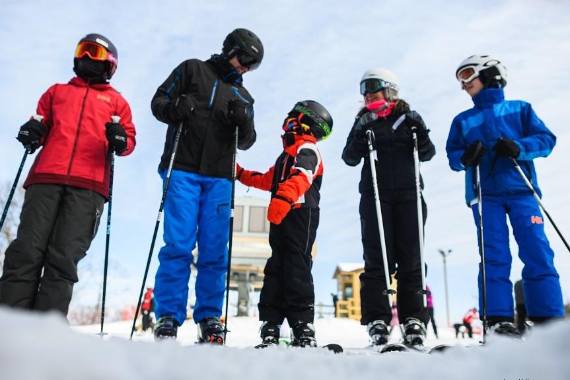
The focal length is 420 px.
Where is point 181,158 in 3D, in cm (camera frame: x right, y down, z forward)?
(-86, -26, 352)

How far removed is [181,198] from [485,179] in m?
2.63

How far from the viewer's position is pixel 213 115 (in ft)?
12.1

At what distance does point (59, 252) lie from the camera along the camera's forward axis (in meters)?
3.03

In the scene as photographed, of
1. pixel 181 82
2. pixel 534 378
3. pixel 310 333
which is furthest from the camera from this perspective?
pixel 181 82

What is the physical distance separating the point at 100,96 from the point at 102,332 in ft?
6.42

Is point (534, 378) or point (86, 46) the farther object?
point (86, 46)

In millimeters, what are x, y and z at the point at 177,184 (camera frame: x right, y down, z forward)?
(-864, -48, 3396)

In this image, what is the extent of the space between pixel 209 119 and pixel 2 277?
193 centimetres

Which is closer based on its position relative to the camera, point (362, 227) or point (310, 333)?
point (310, 333)

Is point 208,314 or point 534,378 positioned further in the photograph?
point 208,314

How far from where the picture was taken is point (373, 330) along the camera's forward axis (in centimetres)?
342

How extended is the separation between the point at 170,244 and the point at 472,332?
13.5 meters

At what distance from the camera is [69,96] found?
3.54 m

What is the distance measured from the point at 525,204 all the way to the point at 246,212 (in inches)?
598

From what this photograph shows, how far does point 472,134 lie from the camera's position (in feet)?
13.2

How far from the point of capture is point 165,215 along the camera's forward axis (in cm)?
333

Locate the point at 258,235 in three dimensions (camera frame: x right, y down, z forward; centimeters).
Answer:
(-108, 187, 1738)

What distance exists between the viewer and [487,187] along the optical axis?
372 centimetres

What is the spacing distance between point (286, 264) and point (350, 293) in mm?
16385

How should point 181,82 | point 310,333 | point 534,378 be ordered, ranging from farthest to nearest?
point 181,82 → point 310,333 → point 534,378

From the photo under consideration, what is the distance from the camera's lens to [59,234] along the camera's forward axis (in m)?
3.08

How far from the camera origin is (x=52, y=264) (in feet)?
9.78
